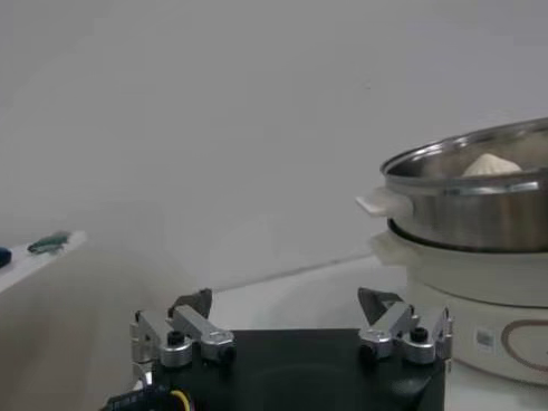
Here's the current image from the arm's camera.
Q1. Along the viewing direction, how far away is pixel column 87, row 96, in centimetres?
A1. 64.4 centimetres

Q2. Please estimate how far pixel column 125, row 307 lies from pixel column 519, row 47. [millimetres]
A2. 916 millimetres

